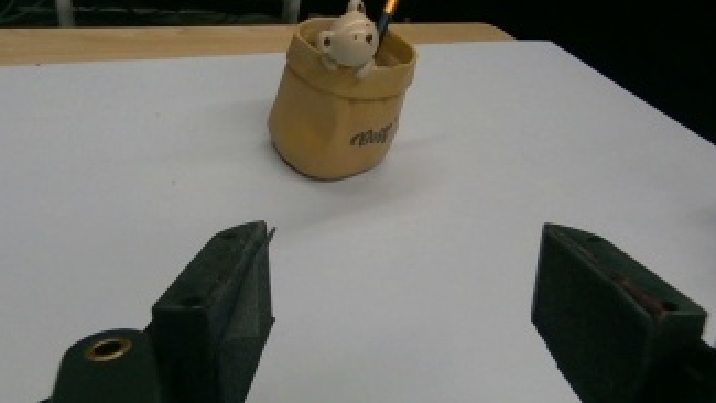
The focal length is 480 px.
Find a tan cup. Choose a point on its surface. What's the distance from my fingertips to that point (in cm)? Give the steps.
Where the fingertips would meet: at (398, 267), depth ~ 11.4 cm
Tan cup: at (335, 109), depth ~ 27.5 cm
Forward = object depth - fingertip depth = 27.5 - 11.4 = 16.1 cm
Right of the fingertips ~ -2.2 cm
Down from the fingertips ~ -8.1 cm
Total distance = sqrt(forward**2 + right**2 + down**2) = sqrt(16.1**2 + (-2.2)**2 + (-8.1)**2) = 18.2 cm
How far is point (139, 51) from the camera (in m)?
0.408
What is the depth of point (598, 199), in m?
0.378
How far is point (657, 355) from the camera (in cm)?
6.9
